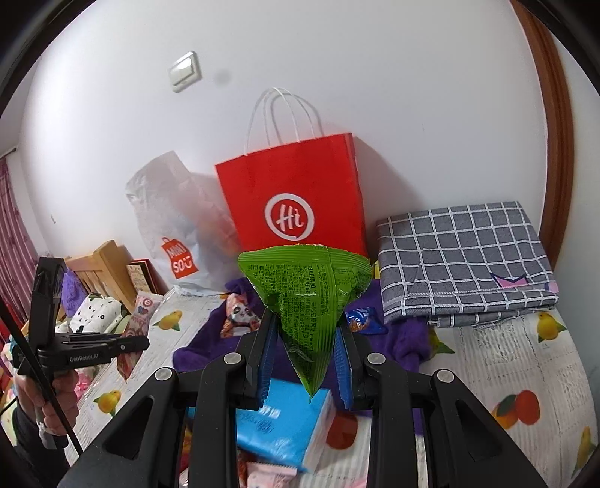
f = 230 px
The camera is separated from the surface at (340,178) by 322 mm.
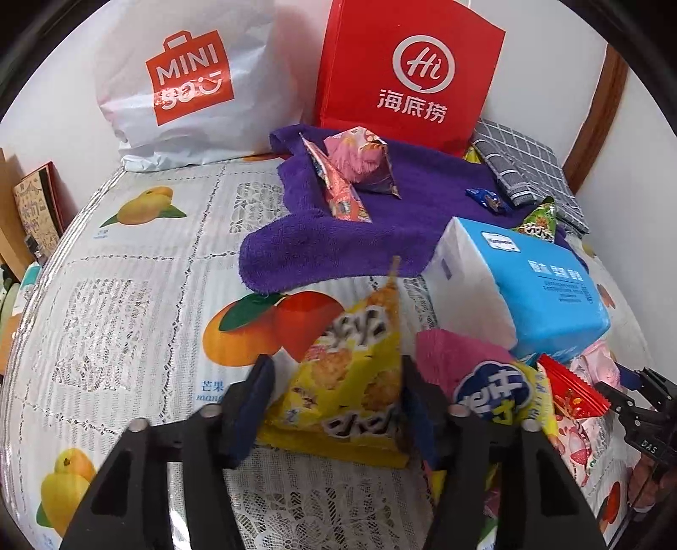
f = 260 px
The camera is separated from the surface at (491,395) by 79 mm.
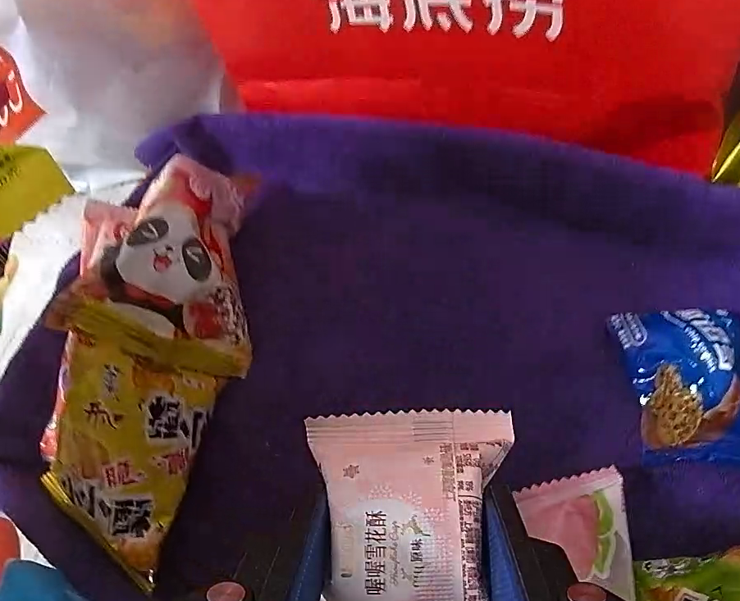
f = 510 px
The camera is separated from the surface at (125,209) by 217 mm.
